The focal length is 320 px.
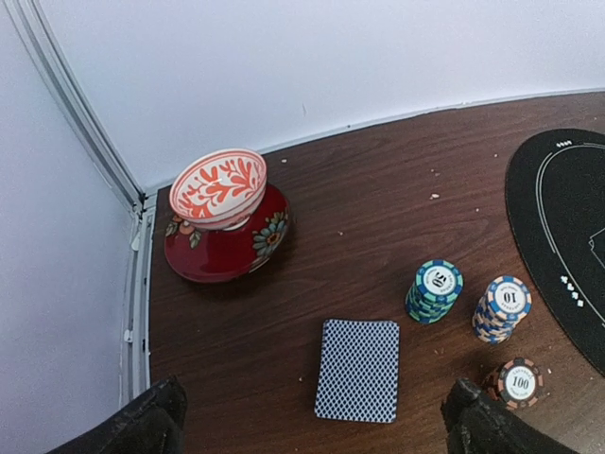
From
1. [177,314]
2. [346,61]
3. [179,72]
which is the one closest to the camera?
[177,314]

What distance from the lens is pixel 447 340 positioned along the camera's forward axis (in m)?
0.26

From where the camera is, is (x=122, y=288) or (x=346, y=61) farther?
(x=346, y=61)

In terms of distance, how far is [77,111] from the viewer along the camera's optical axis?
13.14 inches

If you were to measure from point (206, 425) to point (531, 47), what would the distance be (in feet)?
2.53

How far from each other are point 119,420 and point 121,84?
1.453 feet

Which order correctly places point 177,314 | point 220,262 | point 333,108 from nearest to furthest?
point 177,314
point 220,262
point 333,108

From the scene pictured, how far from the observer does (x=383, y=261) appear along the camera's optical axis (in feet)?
1.05

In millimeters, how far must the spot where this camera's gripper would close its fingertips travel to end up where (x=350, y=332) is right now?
175

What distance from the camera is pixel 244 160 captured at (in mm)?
369

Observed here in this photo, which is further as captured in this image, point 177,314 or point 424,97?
point 424,97

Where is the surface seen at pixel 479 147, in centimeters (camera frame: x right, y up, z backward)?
(24.8, 13.1, -41.3)

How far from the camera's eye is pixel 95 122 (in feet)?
1.22

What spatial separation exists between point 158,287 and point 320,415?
23.5cm

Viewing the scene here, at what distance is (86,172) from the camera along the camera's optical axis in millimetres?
360

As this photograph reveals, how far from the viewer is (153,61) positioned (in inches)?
13.62

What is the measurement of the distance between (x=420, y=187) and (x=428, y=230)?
2.68 inches

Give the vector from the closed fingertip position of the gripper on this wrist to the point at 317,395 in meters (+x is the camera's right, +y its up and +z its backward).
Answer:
(0.004, -0.074, -0.140)

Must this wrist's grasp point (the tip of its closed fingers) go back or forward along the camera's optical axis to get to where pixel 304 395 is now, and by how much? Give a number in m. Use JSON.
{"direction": "forward", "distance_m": 0.154}

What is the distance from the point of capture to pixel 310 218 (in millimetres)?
371

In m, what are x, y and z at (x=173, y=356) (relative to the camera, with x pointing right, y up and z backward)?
(-0.138, -0.120, -0.284)

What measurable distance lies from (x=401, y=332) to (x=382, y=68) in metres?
0.39

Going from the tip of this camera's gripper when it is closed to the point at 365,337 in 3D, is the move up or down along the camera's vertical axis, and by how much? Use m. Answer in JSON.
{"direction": "down", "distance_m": 0.032}

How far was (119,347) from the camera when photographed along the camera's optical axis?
0.32 metres

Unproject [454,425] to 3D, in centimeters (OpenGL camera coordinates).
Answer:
(4.6, -6.1, -8.4)

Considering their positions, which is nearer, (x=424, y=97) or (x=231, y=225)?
(x=231, y=225)

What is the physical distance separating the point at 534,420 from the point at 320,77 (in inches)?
19.29
